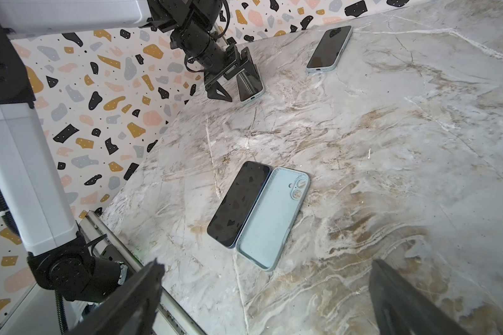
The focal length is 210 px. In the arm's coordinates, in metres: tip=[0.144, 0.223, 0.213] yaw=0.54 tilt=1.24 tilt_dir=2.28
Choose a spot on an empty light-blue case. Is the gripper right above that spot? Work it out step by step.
Empty light-blue case: at (272, 218)
Spot straight below the gripper: (348, 318)
Gap right in the picture ≈ -0.085 m
Gap up in the picture ≈ 0.122 m
Picture right, in the arm's axes = (cos(yaw), sin(yaw)) = (cos(0.54), sin(0.54)) = (0.858, 0.514)
Picture up, in the arm's axes = (-sin(yaw), cos(yaw)) = (-0.514, 0.858)
Move = gap right * picture right + gap up * picture up = -0.085 * (0.858, 0.514) + 0.122 * (-0.514, 0.858) = (-0.136, 0.061) m
Target = tip + move = (0.144, 0.223) + (-0.136, 0.061) = (0.008, 0.284) m
Distance to move = sqrt((-0.136)^2 + 0.061^2) = 0.149 m
Lined up (within 0.02 m)? 0.149 >= 0.02, so no
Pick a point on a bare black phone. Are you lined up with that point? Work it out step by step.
Bare black phone: at (238, 203)
Spot straight below the gripper: (348, 318)
Gap right in the picture ≈ -0.148 m
Gap up in the picture ≈ 0.161 m
Picture right, in the arm's axes = (cos(yaw), sin(yaw)) = (cos(0.54), sin(0.54)) = (0.858, 0.514)
Picture up, in the arm's axes = (-sin(yaw), cos(yaw)) = (-0.514, 0.858)
Move = gap right * picture right + gap up * picture up = -0.148 * (0.858, 0.514) + 0.161 * (-0.514, 0.858) = (-0.210, 0.062) m
Target = tip + move = (0.144, 0.223) + (-0.210, 0.062) = (-0.066, 0.285) m
Distance to move = sqrt((-0.210)^2 + 0.062^2) = 0.219 m
Lined up (within 0.02 m)? 0.219 >= 0.02, so no
